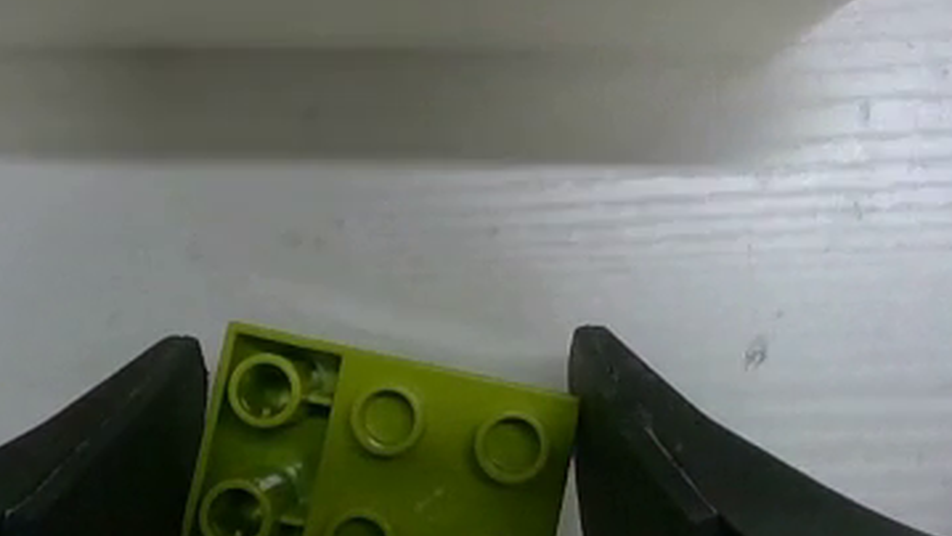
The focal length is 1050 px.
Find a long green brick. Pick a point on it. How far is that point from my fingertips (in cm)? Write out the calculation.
Where the fingertips would meet: pixel (387, 356), depth: about 14.9 cm
Long green brick: pixel (361, 476), depth: about 12.8 cm
Ahead = object depth - fingertip depth = 12.8 - 14.9 = -2.1 cm
Right of the fingertips: about -0.2 cm
Down from the fingertips: about 1.2 cm
Straight-line distance = sqrt(ahead^2 + right^2 + down^2) = sqrt((-2.1)^2 + (-0.2)^2 + 1.2^2) = 2.4 cm
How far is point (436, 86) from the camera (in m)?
0.170
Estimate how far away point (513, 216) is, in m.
0.167
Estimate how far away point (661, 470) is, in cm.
9.3
